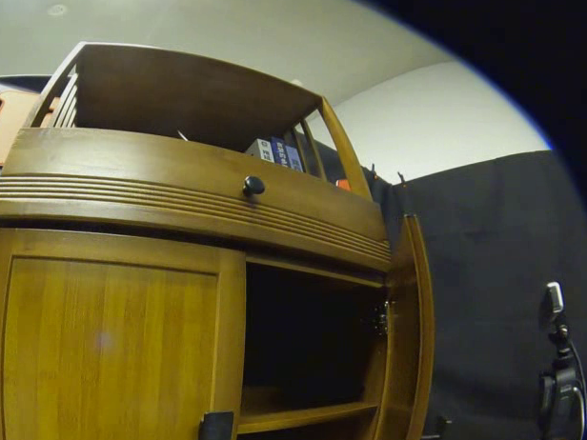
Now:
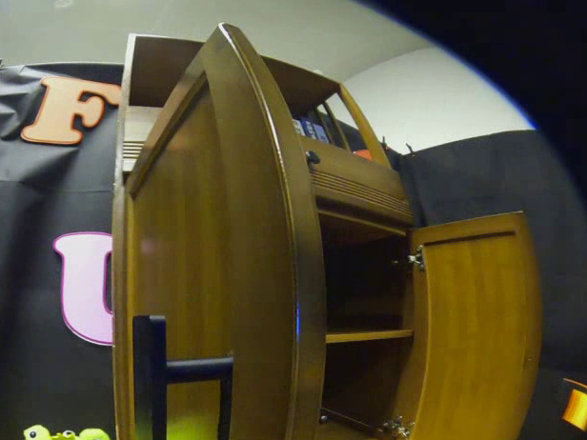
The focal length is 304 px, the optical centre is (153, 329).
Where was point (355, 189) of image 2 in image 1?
[316, 228]
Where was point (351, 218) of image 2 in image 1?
[297, 267]
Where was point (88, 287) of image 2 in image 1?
hidden
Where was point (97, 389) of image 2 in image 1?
hidden
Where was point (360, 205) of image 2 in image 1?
[317, 250]
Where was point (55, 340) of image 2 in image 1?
out of view
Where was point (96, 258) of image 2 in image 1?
hidden
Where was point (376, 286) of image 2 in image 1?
[337, 345]
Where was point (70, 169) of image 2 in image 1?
hidden
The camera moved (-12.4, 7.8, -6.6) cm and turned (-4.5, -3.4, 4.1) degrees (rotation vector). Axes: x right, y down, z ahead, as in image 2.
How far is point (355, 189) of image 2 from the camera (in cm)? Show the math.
Match in image 1: (316, 228)
Lens distortion: too large to triangulate
Estimated depth ~ 37.5 cm
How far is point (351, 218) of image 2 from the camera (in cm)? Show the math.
Match in image 1: (297, 267)
Lens distortion: too large to triangulate
Estimated depth ~ 39.0 cm
